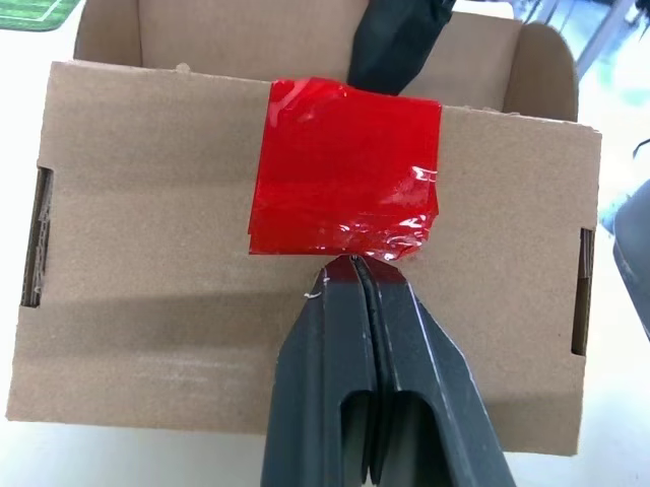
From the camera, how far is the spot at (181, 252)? Roughly 10.0 centimeters.
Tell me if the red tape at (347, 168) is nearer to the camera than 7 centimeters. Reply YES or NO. NO.
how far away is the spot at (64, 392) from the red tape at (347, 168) They're about 8.8 centimeters apart.
